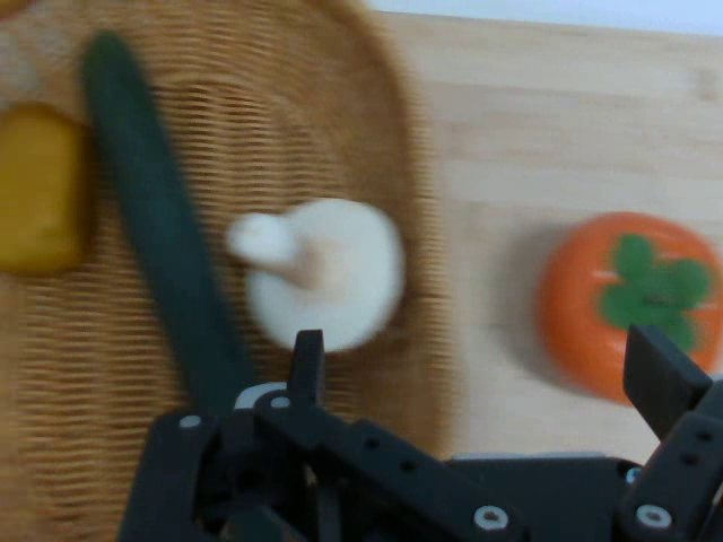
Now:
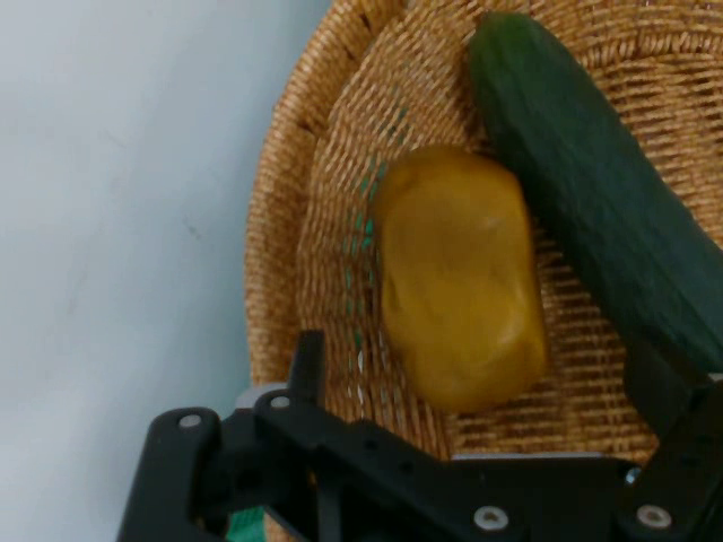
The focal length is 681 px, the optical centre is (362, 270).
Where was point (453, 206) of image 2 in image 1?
[26, 135]
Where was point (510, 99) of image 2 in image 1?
[91, 81]
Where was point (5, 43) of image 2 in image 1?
out of view
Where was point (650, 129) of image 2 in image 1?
[198, 128]
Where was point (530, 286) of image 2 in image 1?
[62, 193]
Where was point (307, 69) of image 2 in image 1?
out of view
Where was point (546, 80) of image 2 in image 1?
[114, 74]
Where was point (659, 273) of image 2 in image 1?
[138, 199]
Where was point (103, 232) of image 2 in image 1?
out of view
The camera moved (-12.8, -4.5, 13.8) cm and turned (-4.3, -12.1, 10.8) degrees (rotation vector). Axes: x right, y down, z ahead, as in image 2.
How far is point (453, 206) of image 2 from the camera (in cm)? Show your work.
Same point in image 1: (26, 135)
Lens distortion: small
With the camera's turn undone = (26, 135) rotated by (4.3, 12.1, -10.8) degrees = (164, 143)
Parallax in x = 164 - 453 = -289 px
Pixels from centre = 164 - 362 = -198 px
Depth = (focal length * move right - pixels from centre * move ahead) / parallax = (681 * (-12.8) - (-198) * 13.8) / (-289) = (-8716.8 - (-2732.4)) / (-289) = -5984.4 / (-289) = 20.7 cm
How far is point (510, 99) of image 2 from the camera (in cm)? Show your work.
Same point in image 1: (91, 81)
Lens distortion: small
With the camera's turn undone = (91, 81) rotated by (4.3, 12.1, -10.8) degrees = (209, 78)
Parallax in x = 209 - 510 = -301 px
Pixels from centre = 209 - 362 = -153 px
Depth = (focal length * move right - pixels from centre * move ahead) / parallax = (681 * (-12.8) - (-153) * 13.8) / (-301) = (-8716.8 - (-2111.4)) / (-301) = -6605.4 / (-301) = 21.9 cm
